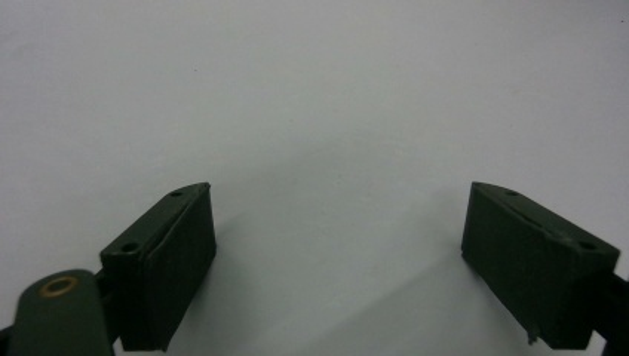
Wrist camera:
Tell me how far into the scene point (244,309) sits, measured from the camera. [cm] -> About 9.3 cm
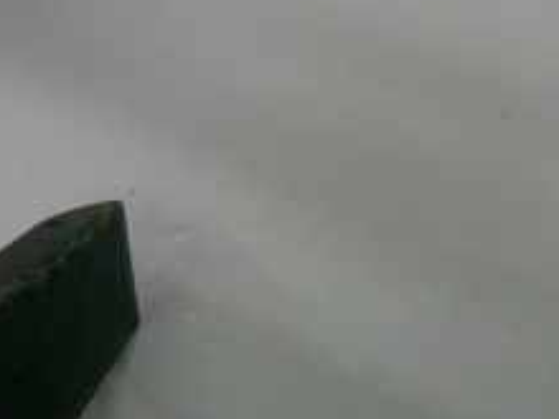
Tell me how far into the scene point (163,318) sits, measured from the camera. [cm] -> About 10.1 cm
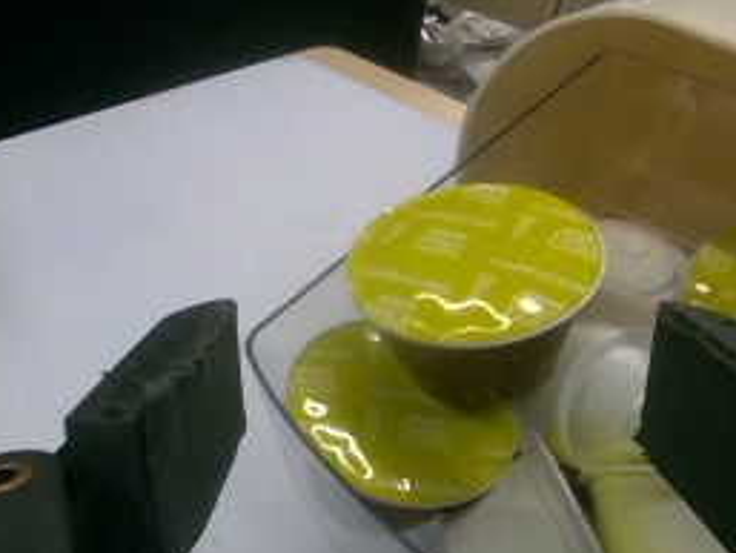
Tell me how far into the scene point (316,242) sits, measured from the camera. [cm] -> About 40.3 cm
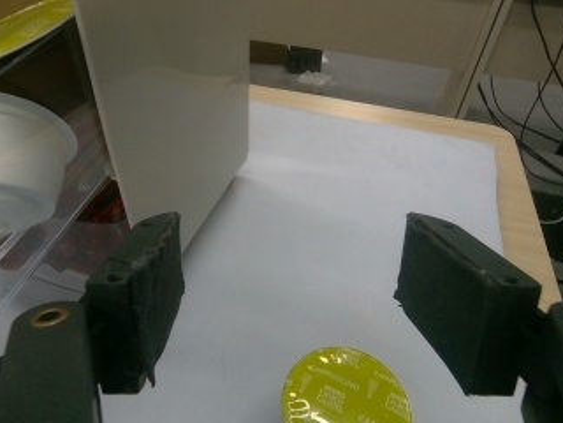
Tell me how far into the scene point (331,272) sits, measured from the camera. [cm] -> About 25.9 cm
